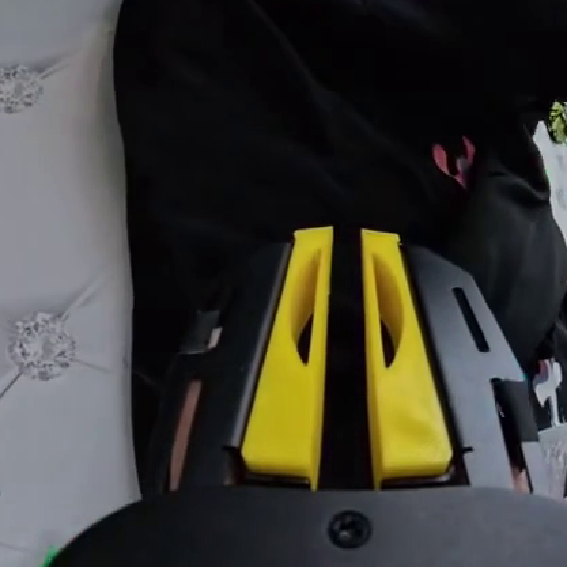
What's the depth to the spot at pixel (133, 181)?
21.7 cm
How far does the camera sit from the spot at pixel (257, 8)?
21.7 cm
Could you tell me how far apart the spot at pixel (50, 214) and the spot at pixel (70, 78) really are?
9.4 cm
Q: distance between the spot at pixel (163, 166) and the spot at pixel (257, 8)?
12.5 cm
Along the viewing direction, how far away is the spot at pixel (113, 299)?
22.0 cm
